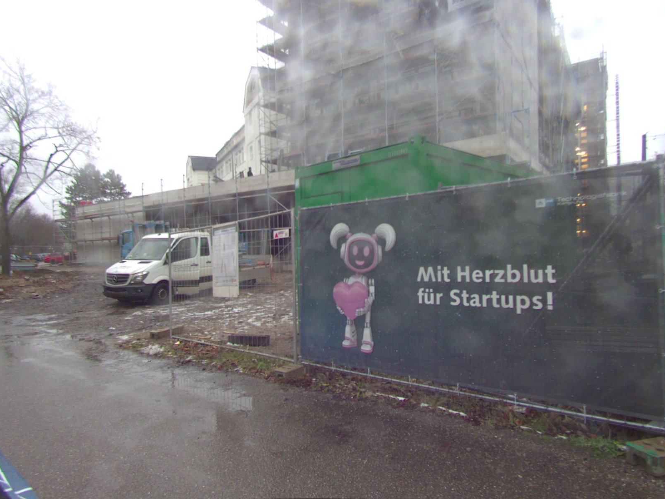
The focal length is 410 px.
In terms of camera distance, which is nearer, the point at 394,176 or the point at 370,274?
the point at 370,274

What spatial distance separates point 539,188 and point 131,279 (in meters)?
10.9

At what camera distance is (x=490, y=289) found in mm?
3587

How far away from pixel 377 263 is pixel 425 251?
1.77ft

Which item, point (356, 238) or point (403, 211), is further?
point (356, 238)

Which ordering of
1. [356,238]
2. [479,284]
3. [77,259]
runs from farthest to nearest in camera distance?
[77,259], [356,238], [479,284]

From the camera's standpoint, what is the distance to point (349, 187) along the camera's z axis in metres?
6.03

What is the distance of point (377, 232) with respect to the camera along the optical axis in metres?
4.34

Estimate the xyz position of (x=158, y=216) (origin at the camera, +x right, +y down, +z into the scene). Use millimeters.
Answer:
(-15405, -2892, 36226)

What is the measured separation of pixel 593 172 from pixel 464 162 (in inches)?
2805

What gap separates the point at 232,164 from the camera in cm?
6945

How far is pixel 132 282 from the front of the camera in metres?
12.2

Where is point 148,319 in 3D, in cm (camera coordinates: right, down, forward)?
(-449, 167, 996)

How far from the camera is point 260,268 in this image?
5458 millimetres

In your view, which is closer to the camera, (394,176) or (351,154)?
(394,176)

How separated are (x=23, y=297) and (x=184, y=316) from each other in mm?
8798

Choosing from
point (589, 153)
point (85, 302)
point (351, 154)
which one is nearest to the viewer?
point (351, 154)

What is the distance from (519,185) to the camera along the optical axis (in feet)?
23.6

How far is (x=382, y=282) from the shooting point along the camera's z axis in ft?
14.1

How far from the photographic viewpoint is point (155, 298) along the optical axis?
12.5 meters

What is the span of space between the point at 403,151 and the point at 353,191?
0.96 metres

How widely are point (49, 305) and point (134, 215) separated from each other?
22113 millimetres

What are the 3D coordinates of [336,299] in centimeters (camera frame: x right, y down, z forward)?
(4, 53, 453)
